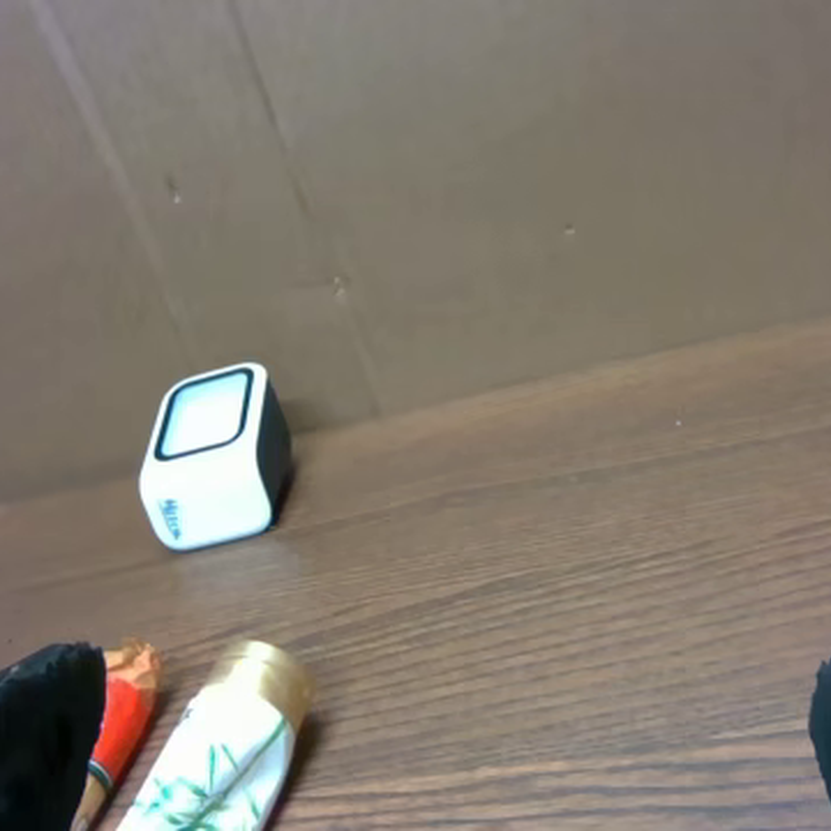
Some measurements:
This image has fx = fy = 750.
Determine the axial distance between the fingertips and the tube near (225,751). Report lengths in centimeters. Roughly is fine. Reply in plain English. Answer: Along where the gripper points, the separation between its tips and the tube near (225,751) is 14 centimeters.
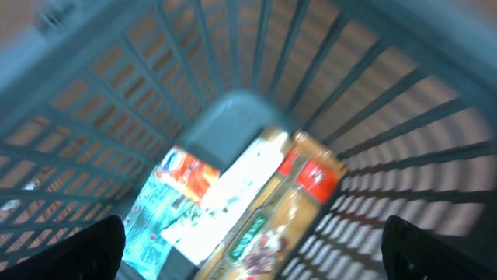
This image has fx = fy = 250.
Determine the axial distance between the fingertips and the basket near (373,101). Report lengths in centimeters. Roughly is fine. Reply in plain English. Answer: Along where the gripper points, the separation between its tips and the basket near (373,101) is 16 centimeters.
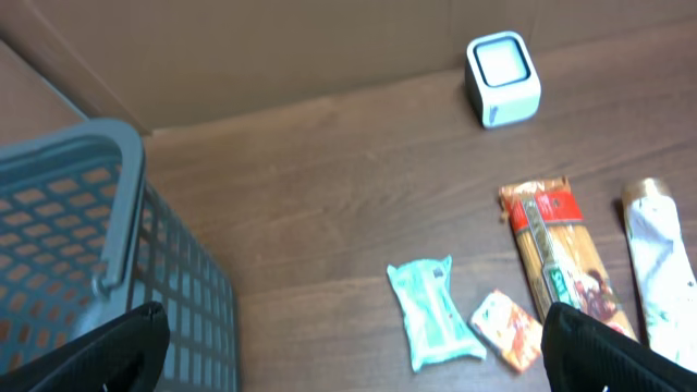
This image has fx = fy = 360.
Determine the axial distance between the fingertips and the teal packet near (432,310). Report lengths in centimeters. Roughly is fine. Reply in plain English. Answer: Along where the gripper points, the separation between its tips and the teal packet near (432,310) is 24 centimeters.
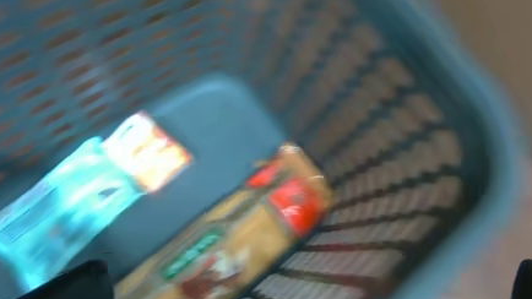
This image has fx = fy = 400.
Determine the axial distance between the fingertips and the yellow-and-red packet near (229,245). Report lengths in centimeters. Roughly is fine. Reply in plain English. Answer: Along where the gripper points, the separation between its tips and the yellow-and-red packet near (229,245) is 24 centimeters.
